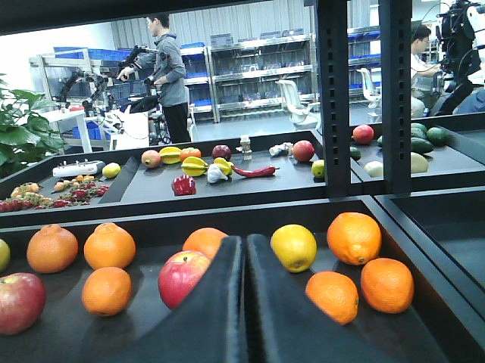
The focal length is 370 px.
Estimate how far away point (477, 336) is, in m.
0.394
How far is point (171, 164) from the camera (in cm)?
156.1
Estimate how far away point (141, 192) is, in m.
1.238
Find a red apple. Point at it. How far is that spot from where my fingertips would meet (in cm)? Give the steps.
Where the fingertips would meet: pixel (241, 263), depth ≈ 12.0 cm
Red apple: pixel (23, 290), depth ≈ 58.7 cm
Ahead = object depth - fingertip depth = 58.7 - 12.0 = 46.7 cm
Right of the fingertips ≈ -33.9 cm
Down from the fingertips ≈ 15.7 cm
Total distance = sqrt(ahead^2 + right^2 + down^2) = sqrt(46.7^2 + (-33.9)^2 + 15.7^2) = 59.8 cm
